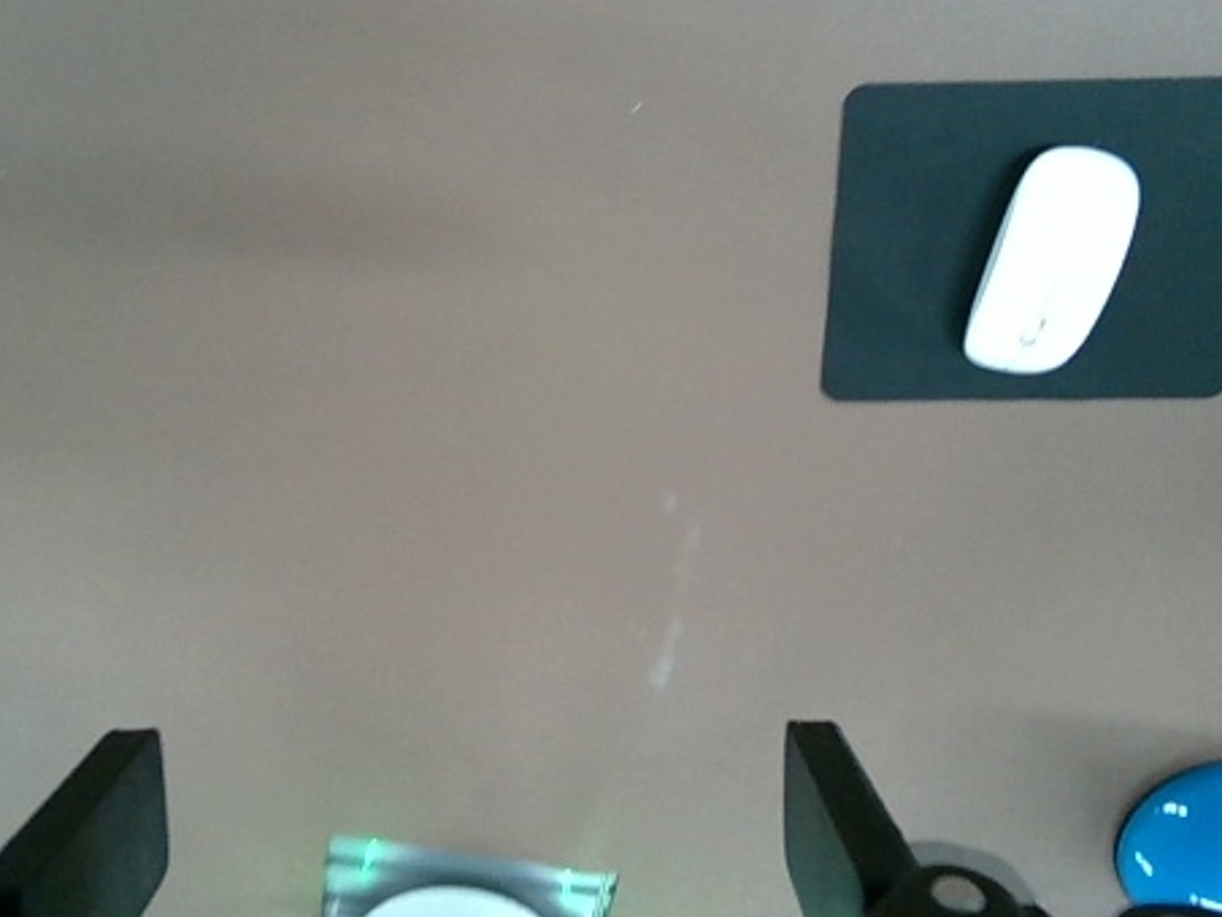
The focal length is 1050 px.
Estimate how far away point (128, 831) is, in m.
0.14
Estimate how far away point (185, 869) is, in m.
0.71
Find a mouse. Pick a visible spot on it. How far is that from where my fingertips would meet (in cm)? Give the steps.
Where the fingertips would meet: at (480, 743), depth ≈ 16.4 cm
Mouse: at (1063, 239), depth ≈ 47.7 cm
Ahead = object depth - fingertip depth = 47.7 - 16.4 = 31.3 cm
Right of the fingertips ≈ 24.7 cm
Down from the fingertips ≈ -11.2 cm
Distance = √(ahead² + right² + down²) = √(31.3² + 24.7² + (-11.2)²) = 41.4 cm
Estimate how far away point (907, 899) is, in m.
0.10
